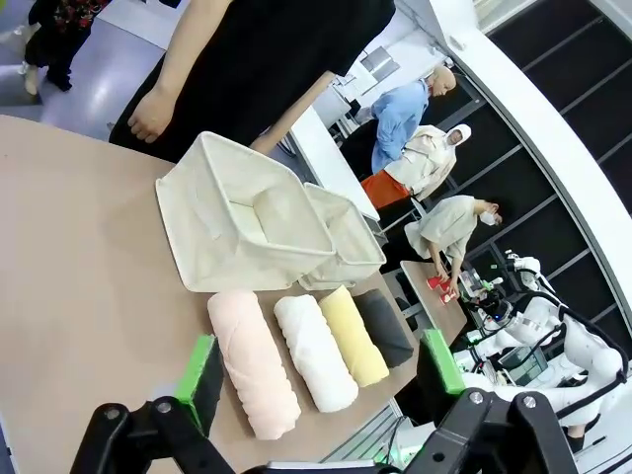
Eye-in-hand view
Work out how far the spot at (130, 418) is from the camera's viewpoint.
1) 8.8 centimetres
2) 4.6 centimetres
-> 1
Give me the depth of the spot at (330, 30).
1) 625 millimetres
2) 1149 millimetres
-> 1
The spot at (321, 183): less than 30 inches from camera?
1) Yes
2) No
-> 2
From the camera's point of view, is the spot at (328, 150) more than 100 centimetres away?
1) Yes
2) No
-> 1
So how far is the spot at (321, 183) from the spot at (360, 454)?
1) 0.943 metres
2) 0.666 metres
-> 1
